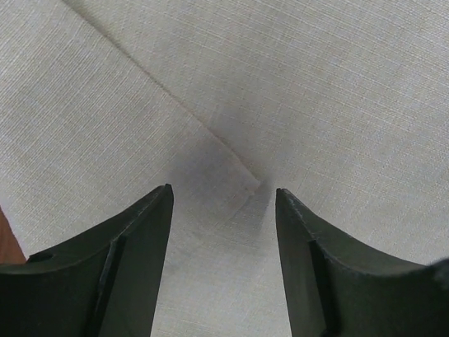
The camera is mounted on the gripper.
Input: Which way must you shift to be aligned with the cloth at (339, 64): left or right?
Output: right
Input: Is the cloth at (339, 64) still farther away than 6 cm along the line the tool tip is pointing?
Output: no
